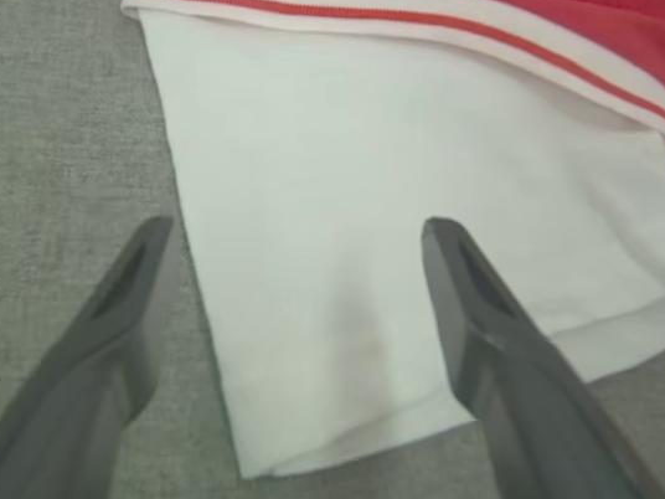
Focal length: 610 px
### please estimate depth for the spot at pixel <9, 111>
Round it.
0.14 metres.

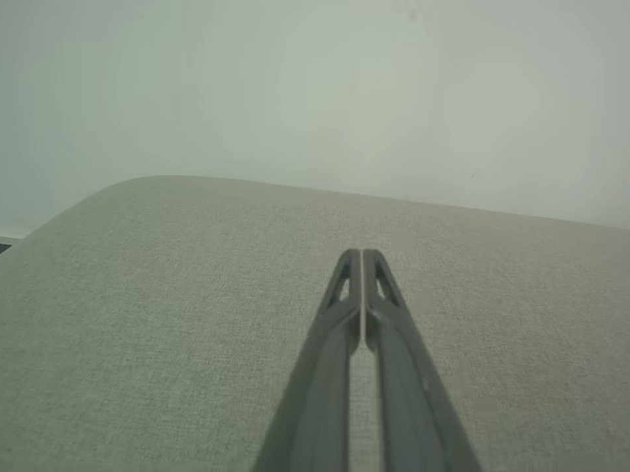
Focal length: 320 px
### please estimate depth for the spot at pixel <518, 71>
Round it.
0.52 metres.

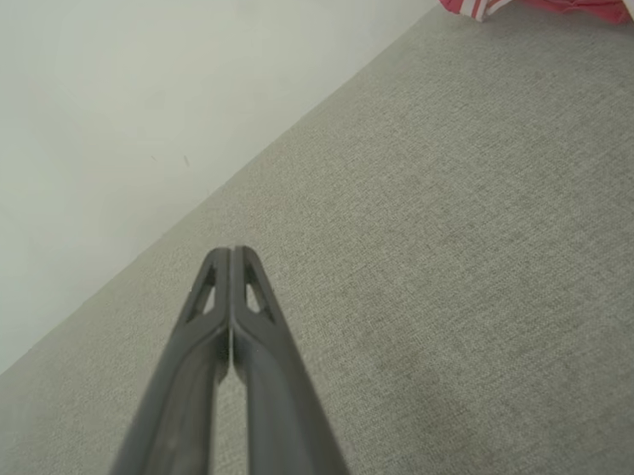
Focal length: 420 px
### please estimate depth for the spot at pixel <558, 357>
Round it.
0.17 metres.

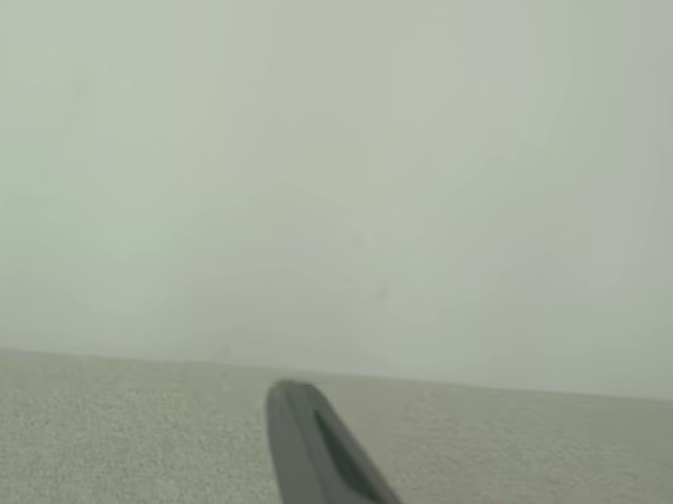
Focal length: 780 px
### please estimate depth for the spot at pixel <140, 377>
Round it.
0.43 metres.

